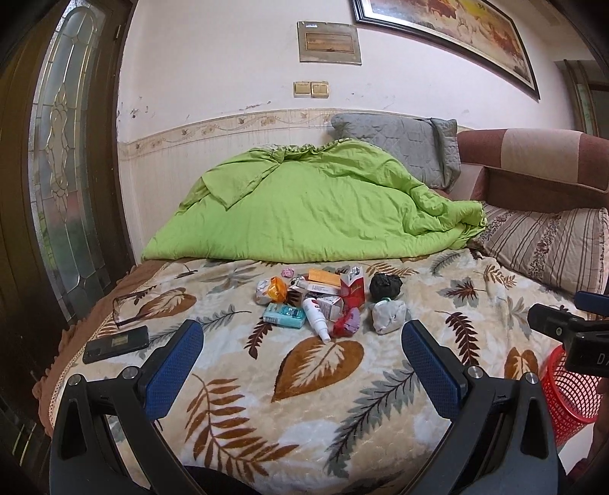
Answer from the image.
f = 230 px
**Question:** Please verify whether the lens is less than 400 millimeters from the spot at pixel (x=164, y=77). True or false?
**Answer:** False

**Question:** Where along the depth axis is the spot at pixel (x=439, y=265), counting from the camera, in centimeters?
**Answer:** 64.8 centimeters

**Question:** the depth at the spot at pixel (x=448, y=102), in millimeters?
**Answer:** 1003 millimeters

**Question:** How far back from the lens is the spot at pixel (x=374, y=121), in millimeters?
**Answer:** 919 millimeters

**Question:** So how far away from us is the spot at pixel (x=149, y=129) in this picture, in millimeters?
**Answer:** 914 millimeters

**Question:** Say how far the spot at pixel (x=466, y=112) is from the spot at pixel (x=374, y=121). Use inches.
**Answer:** 31.1 inches

